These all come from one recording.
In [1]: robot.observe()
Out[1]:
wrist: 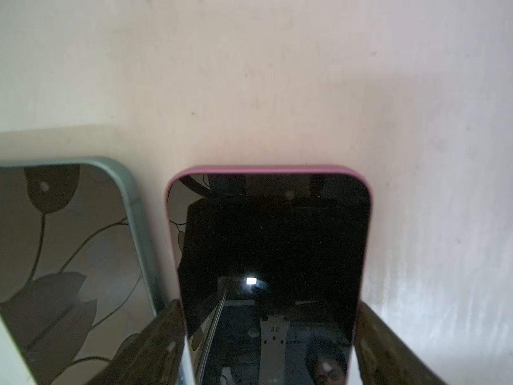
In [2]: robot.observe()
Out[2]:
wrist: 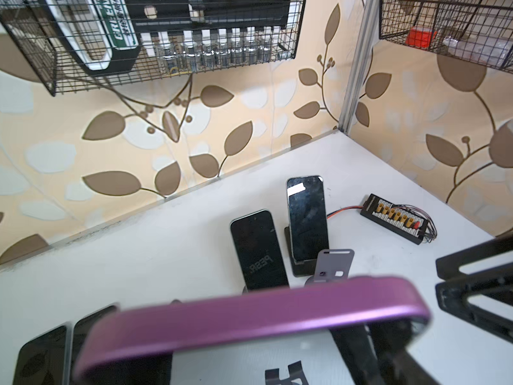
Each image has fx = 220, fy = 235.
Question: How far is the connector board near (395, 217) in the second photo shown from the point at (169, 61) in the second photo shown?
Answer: 544 millimeters

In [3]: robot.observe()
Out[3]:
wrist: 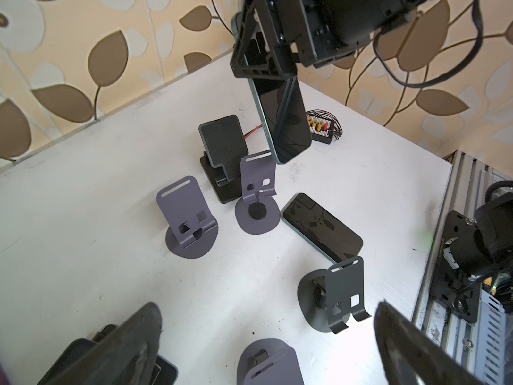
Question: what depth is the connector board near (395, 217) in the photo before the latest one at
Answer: 498 millimeters

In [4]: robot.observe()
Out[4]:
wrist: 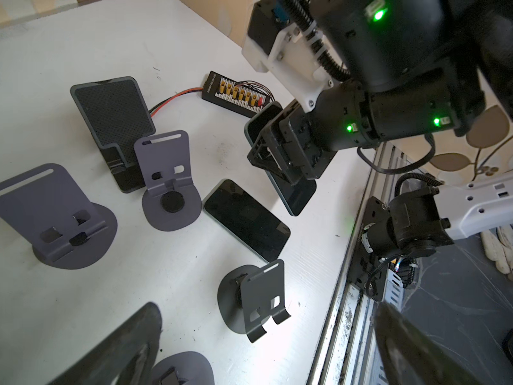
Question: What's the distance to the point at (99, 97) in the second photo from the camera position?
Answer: 431 millimeters

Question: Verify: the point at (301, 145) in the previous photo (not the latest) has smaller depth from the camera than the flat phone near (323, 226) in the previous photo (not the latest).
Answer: yes

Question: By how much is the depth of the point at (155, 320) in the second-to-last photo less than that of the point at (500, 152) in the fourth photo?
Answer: 377 millimeters

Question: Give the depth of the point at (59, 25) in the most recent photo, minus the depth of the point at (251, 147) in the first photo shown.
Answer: 344 millimeters

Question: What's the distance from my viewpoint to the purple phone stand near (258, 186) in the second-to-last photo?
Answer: 357 millimeters

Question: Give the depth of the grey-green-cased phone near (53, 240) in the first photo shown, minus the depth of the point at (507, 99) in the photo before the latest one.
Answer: -338 millimeters

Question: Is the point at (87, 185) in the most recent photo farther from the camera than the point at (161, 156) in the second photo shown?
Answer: no

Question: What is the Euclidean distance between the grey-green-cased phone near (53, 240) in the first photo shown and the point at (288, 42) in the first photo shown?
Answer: 111 millimeters

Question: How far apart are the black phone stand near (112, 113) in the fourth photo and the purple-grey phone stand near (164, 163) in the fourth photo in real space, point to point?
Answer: 80 millimeters

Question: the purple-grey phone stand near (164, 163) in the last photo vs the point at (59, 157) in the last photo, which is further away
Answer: the point at (59, 157) in the last photo

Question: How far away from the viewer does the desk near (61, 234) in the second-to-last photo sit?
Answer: 363 millimeters

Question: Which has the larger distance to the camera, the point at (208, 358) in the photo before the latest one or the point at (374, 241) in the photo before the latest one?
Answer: the point at (374, 241) in the photo before the latest one

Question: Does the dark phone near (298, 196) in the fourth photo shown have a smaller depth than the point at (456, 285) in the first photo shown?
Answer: no

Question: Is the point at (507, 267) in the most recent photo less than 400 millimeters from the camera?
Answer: no

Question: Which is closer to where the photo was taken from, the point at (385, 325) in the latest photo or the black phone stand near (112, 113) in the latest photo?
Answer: the point at (385, 325) in the latest photo

